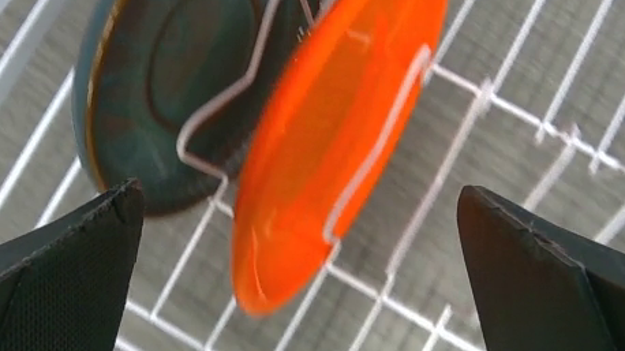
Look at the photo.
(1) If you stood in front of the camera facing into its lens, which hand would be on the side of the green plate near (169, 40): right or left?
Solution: right
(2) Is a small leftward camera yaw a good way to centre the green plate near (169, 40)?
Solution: yes
